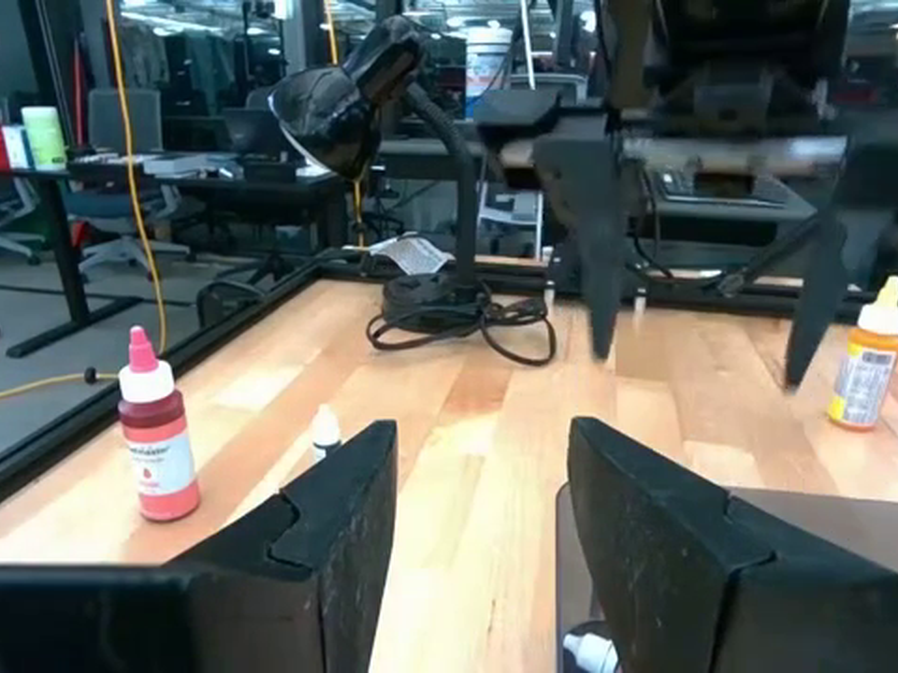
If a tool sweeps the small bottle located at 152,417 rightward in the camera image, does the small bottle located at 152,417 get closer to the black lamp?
yes
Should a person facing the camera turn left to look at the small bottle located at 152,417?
no
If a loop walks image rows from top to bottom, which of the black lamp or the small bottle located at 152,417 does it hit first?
the black lamp
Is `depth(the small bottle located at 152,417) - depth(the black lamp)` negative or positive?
negative
